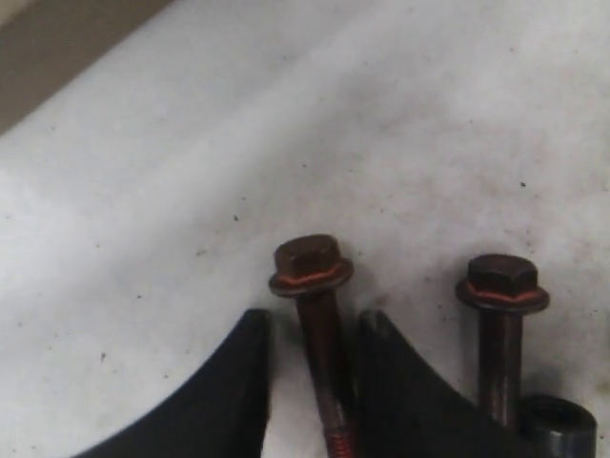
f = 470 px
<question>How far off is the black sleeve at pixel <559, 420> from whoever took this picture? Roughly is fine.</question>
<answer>About 11 cm.</answer>
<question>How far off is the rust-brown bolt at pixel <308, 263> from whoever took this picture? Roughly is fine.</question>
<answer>About 11 cm.</answer>
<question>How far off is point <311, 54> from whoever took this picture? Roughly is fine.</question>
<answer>About 11 cm.</answer>
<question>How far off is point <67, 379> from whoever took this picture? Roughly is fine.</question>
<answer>About 12 cm.</answer>
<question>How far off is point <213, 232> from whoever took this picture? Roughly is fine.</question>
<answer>About 12 cm.</answer>
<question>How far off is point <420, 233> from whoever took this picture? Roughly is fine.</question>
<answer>About 12 cm.</answer>
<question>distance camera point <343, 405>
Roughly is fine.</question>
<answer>About 11 cm.</answer>
